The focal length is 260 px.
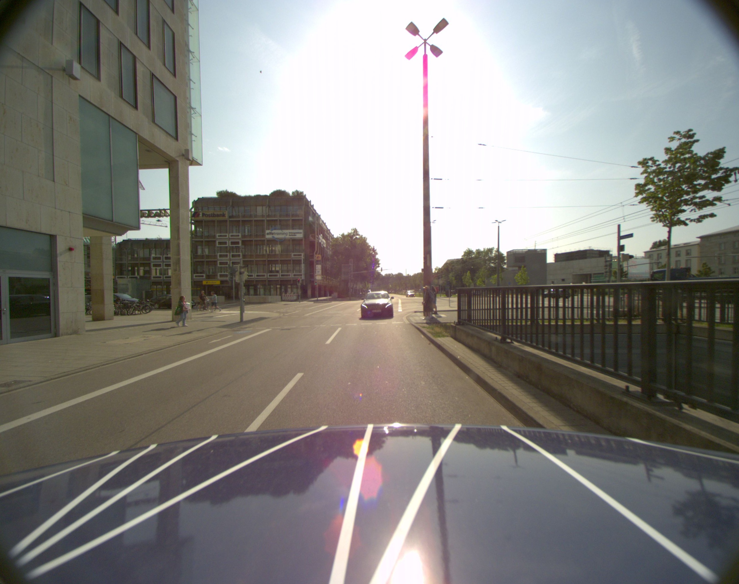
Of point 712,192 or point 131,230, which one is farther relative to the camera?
point 131,230

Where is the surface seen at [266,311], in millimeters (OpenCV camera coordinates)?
(-9366, 1469, 23228)

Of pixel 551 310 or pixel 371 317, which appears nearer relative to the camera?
pixel 551 310

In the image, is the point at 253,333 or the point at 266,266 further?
the point at 266,266

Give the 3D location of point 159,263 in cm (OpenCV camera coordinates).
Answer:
(-4542, -674, 5577)

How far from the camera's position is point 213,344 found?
924 cm

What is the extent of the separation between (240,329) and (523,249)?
3264 inches

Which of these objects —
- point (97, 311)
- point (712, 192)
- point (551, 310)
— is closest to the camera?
point (551, 310)

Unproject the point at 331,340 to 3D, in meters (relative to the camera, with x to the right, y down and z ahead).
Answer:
(-1.36, 1.58, 8.94)

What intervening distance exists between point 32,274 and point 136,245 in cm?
6207

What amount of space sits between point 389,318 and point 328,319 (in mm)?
3648

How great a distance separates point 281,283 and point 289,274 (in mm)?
2443

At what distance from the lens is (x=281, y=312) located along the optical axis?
22089 millimetres

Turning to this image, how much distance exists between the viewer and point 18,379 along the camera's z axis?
18.1 feet

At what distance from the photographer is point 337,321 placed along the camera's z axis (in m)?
14.1

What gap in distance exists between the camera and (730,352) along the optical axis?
5.77 m

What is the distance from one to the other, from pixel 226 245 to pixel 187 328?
45.3 metres

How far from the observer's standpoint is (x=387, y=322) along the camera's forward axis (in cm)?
1266

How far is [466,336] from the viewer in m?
6.11

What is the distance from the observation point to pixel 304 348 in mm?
7903

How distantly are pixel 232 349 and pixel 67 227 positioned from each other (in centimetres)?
787

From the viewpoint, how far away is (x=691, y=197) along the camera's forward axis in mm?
7481

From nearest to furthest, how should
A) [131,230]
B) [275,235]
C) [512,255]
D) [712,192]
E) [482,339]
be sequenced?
1. [482,339]
2. [712,192]
3. [131,230]
4. [275,235]
5. [512,255]
